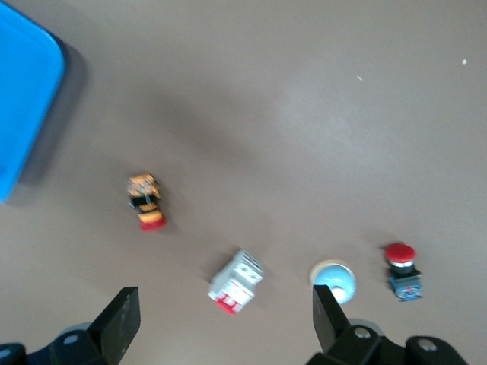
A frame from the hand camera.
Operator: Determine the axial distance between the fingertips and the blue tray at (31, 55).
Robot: 25.5 cm
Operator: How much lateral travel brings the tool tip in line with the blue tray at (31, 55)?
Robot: Left 27.3 cm
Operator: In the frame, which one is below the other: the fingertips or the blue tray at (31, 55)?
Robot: The fingertips
